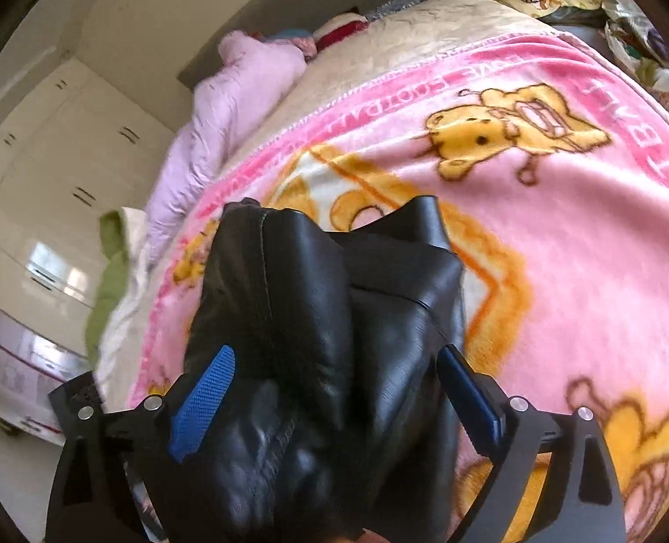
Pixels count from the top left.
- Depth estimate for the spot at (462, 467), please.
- Around 118 mm
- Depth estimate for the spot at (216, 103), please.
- Around 708 mm
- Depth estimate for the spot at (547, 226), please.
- Around 151 mm
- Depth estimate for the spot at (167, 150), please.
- Around 2207 mm
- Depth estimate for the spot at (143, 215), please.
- Around 800 mm
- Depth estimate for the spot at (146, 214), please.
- Around 820 mm
